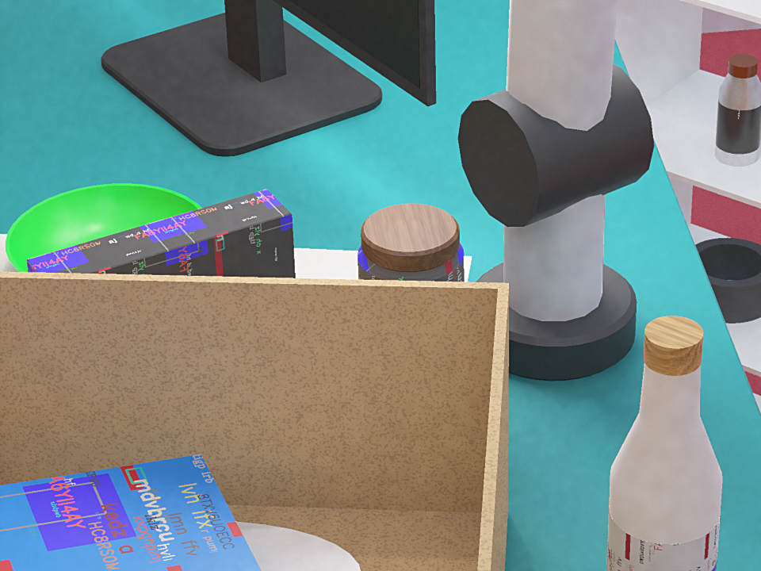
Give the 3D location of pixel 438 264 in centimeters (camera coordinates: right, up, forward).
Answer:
(3.6, 1.3, 138.7)

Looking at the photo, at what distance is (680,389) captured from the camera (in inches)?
44.99

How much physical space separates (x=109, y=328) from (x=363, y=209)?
410 mm

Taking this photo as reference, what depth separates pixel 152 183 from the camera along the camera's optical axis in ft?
5.722

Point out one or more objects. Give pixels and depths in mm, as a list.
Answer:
- bottle (667, 464): 1160 mm

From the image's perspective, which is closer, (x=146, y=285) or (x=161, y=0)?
(x=146, y=285)

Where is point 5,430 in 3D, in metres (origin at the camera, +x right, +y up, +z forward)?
(-0.233, -0.090, 1.378)

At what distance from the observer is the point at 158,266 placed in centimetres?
148.9

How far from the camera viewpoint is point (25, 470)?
1.394 m

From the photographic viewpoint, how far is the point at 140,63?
1.897 m

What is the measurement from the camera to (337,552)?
1.299m

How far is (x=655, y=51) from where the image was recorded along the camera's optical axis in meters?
2.427

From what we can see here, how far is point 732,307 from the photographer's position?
8.012ft

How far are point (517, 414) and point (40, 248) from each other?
0.398 m

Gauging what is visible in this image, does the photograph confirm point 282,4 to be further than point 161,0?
No

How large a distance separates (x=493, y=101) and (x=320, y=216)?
30.1cm

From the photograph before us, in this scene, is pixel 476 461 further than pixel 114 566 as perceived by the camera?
Yes

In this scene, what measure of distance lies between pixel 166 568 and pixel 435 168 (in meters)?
0.598
